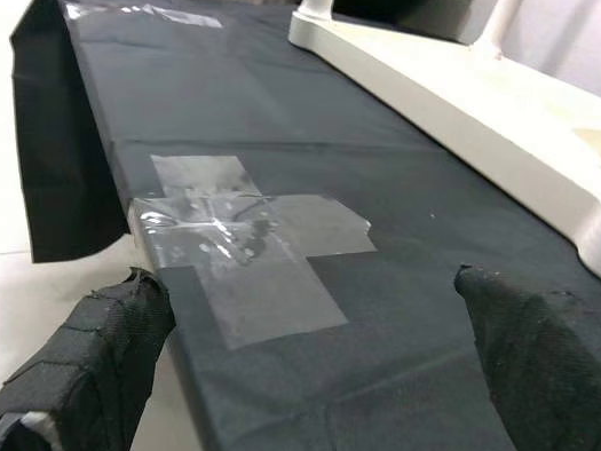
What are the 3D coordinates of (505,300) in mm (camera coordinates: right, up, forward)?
(37, -14, 85)

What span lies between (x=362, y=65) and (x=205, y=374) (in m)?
0.459

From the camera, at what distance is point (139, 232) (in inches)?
8.86

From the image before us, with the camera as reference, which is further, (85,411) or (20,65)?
(20,65)

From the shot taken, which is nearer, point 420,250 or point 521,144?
point 420,250

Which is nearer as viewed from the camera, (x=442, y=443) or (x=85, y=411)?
(x=85, y=411)

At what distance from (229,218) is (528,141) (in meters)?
0.268

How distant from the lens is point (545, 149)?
0.376 m

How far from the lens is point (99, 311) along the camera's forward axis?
7.8cm

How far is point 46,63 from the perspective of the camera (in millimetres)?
713

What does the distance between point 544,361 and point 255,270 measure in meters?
0.152

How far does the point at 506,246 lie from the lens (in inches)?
11.67

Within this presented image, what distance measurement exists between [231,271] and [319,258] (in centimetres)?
4.8

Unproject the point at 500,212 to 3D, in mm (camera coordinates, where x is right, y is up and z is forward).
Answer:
(144, 9, 342)

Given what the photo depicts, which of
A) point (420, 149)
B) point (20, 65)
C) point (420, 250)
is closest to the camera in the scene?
point (420, 250)

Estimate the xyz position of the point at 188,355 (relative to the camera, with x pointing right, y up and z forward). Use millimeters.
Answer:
(-40, -47, 165)

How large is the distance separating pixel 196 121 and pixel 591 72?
796mm

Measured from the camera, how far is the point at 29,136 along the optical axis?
755 millimetres

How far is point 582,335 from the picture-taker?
69mm

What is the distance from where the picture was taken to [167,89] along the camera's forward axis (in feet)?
1.245

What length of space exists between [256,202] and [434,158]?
0.652 ft

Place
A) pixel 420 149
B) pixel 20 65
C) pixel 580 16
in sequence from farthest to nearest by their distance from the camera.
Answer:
pixel 580 16 > pixel 20 65 > pixel 420 149

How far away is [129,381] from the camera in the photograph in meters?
0.079
